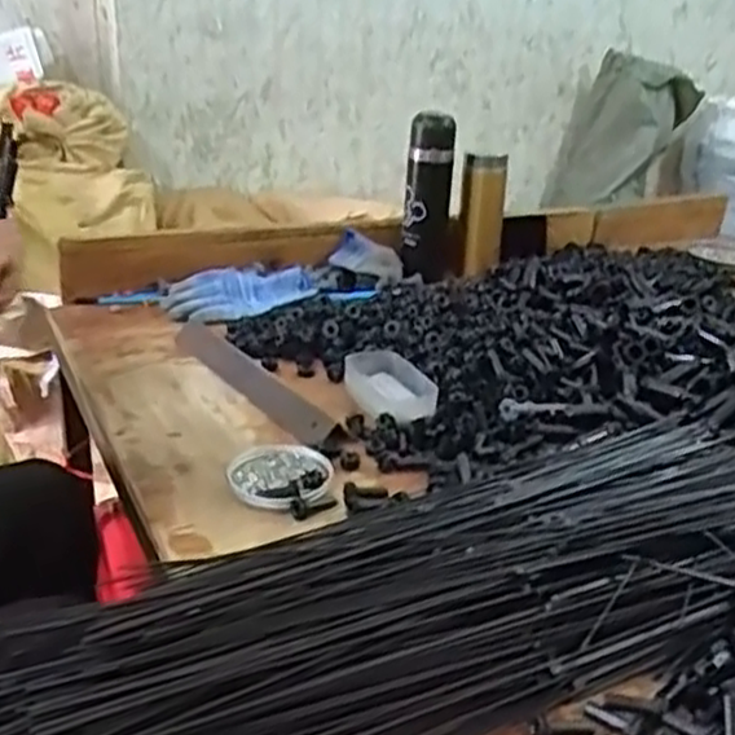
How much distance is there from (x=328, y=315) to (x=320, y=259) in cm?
19.5

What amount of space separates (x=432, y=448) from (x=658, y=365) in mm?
290

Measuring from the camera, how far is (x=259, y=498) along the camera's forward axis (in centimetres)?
76.4

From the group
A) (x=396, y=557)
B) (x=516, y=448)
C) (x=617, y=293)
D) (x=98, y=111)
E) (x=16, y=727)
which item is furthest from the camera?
(x=98, y=111)

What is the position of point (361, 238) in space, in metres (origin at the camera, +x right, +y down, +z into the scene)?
(-0.008, -0.174, 1.235)

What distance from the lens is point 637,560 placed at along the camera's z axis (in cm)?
61.1

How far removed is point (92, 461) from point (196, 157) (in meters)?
1.582

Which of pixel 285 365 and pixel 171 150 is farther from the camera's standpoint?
pixel 171 150

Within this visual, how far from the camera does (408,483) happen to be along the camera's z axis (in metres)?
0.790

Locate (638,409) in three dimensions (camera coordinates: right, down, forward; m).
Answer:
(0.266, 0.041, 0.891)

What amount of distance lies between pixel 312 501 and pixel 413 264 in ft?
1.908

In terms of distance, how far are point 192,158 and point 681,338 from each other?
193.0 centimetres

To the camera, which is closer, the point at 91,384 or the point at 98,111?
the point at 91,384

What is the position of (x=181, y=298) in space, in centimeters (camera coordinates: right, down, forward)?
(-22.7, -8.5, 112.0)

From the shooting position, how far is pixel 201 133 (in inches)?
100.57

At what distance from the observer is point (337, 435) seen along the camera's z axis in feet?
2.804

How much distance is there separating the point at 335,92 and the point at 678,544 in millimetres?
2333

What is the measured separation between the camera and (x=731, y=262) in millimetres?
1369

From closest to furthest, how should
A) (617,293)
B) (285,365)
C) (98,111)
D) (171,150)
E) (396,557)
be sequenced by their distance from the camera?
1. (396,557)
2. (285,365)
3. (617,293)
4. (98,111)
5. (171,150)

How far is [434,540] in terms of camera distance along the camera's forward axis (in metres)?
0.627

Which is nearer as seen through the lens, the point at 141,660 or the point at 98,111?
the point at 141,660

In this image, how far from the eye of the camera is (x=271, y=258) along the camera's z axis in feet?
4.035

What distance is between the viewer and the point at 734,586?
61.5cm
